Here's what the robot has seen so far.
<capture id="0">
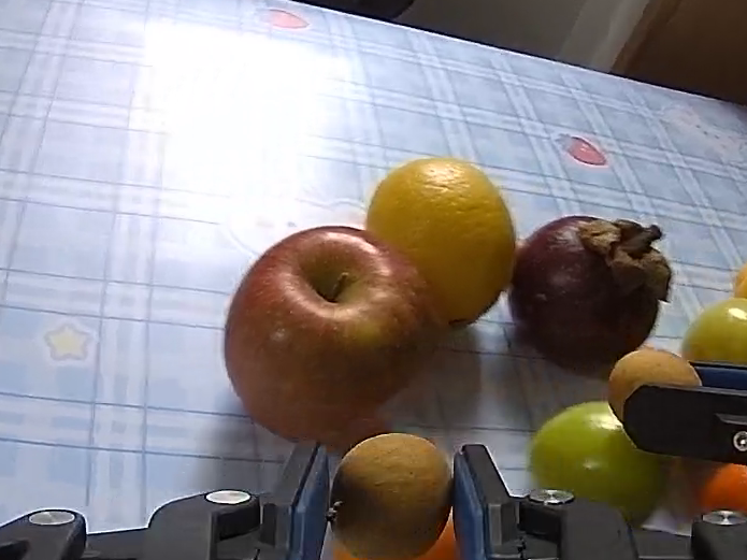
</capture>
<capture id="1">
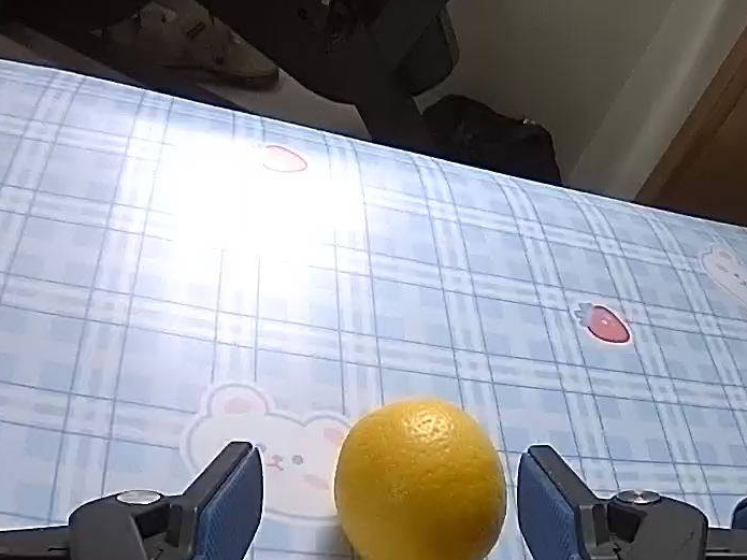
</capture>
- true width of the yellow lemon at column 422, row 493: 5.6cm.
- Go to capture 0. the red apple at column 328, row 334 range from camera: 20.9cm.
